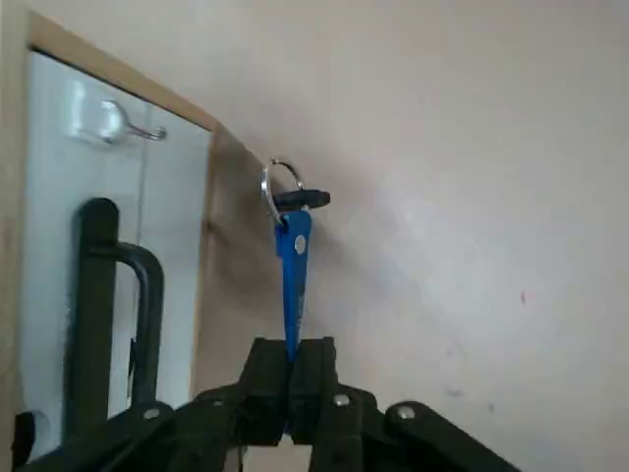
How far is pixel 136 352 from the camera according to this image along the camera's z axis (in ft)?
0.60

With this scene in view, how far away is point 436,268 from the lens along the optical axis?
1.071ft

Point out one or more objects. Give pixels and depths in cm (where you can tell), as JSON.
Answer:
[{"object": "split metal ring", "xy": [281, 189]}, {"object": "key", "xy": [294, 270]}, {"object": "silver hook", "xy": [133, 128], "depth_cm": 19.3}, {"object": "black handle", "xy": [142, 295], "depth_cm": 17.9}]

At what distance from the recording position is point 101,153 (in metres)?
0.18

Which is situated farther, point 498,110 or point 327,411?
point 498,110

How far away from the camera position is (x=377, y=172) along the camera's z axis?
322 millimetres

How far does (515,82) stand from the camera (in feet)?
1.00

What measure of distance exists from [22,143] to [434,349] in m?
0.32

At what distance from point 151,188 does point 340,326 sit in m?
0.20

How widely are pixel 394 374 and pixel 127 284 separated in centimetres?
23.9

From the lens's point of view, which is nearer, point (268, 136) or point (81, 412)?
point (81, 412)

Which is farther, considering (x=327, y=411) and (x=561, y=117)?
(x=561, y=117)

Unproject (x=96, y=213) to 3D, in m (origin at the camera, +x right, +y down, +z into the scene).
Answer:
(-0.104, -0.012, 0.179)

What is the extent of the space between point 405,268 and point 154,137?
0.720 feet

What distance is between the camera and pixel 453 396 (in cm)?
33.7

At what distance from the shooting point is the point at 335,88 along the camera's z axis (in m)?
0.32

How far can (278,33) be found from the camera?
0.32 m

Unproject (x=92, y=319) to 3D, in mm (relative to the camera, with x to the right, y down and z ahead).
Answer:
(-108, 38, 182)
